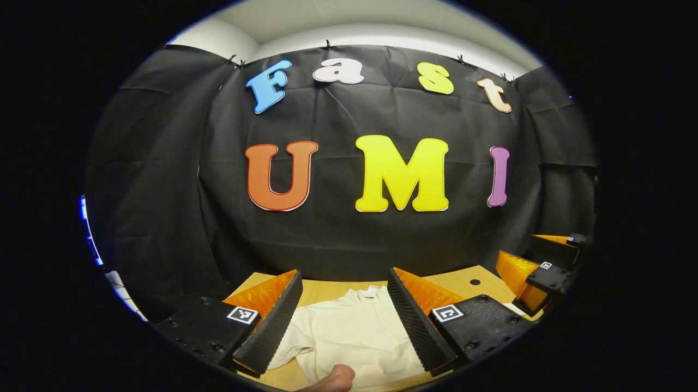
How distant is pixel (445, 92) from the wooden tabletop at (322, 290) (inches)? I get 40.6 in.
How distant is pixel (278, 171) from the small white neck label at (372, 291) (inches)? I get 23.4 in.
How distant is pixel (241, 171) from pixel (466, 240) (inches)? I get 38.0 in.
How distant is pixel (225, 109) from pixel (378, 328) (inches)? I get 44.0 in.
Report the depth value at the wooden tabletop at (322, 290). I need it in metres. Estimated at 0.539 m.
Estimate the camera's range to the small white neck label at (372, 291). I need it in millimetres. About 527 mm.
